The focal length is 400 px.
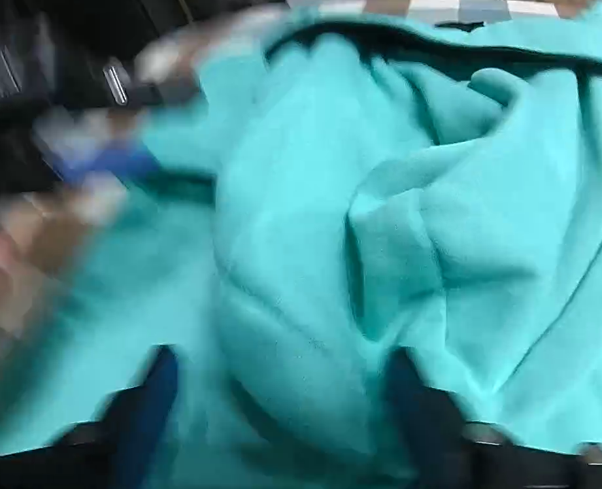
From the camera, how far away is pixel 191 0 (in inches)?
59.14

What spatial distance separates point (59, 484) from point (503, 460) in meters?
0.080

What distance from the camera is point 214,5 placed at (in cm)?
147.6

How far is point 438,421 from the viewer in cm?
7.4

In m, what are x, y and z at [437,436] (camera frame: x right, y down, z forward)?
(0.027, 0.038, 0.070)

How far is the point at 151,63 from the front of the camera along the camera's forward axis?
19.70 inches

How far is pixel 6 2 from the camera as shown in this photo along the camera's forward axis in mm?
1644

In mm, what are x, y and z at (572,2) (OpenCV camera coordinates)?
(840, -733, 855)

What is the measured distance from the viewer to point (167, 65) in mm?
476

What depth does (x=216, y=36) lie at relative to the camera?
0.490m

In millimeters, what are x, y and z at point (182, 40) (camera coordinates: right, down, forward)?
(-171, -302, 524)

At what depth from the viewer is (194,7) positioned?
5.048 ft

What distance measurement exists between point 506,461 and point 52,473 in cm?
8.3

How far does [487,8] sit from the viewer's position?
357 millimetres
